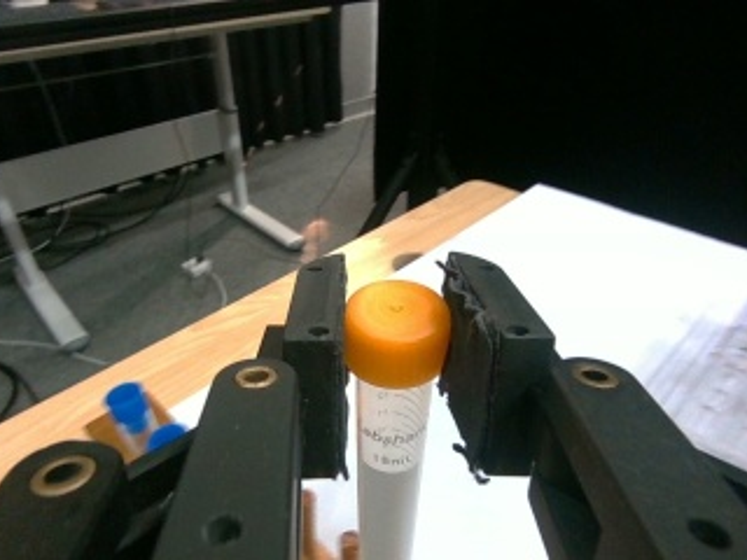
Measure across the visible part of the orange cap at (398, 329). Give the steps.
Real size ≈ 1.8 cm
Edges: (398, 281), (398, 388)
Size in the image = 388 - 281 = 107 px
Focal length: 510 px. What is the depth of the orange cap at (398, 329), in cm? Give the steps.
Distance from the camera = focal length · real size / size in the image = 510 · 1.8 / 107 = 8.6 cm
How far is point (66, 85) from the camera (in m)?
1.688
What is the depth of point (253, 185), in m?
2.169
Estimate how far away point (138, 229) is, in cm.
187.1
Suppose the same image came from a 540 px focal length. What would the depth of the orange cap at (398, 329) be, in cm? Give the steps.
Distance from the camera = focal length · real size / size in the image = 540 · 1.8 / 107 = 9.1 cm
